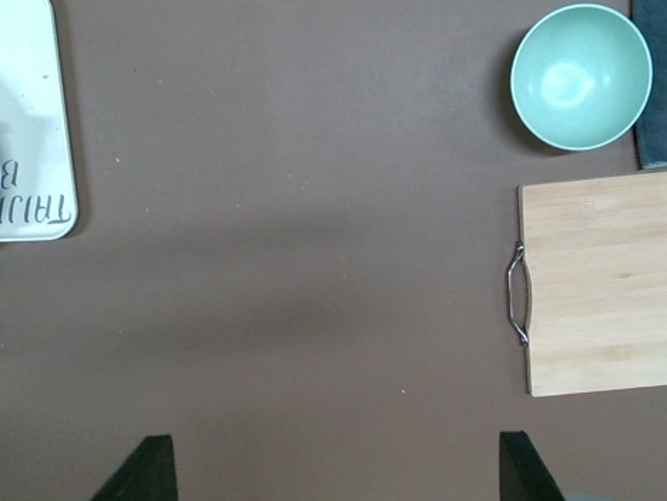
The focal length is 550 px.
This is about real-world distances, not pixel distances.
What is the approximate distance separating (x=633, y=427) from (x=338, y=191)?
0.427 metres

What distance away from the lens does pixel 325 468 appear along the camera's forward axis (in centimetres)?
64.5

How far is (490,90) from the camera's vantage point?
552 mm

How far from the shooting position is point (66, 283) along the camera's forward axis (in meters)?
0.628

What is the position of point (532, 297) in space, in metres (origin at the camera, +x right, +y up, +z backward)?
(0.213, -0.050, -0.578)

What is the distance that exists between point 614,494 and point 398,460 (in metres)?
0.257

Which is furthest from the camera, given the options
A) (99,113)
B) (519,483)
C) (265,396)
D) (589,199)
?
(265,396)

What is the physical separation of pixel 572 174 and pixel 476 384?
0.827 feet

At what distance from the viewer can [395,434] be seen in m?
0.630

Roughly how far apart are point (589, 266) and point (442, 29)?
0.290 m

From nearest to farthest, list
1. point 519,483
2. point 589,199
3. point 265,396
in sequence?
1. point 519,483
2. point 589,199
3. point 265,396

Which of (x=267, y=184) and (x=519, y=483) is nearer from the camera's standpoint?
(x=519, y=483)

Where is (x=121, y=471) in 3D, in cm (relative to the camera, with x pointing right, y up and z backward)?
(-4.9, -5.1, -13.2)

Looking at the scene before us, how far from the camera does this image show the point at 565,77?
53.4 cm

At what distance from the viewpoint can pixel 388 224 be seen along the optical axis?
58.6cm

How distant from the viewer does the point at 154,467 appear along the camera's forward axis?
13.9 cm

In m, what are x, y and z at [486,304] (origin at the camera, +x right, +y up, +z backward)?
(0.168, -0.059, -0.593)

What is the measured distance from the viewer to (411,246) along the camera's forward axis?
0.589 metres

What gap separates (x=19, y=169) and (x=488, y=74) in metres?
0.503

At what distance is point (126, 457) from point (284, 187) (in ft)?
1.206

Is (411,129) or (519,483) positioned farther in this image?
(411,129)

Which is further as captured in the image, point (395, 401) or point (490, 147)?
point (395, 401)

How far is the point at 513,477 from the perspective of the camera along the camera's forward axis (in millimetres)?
129
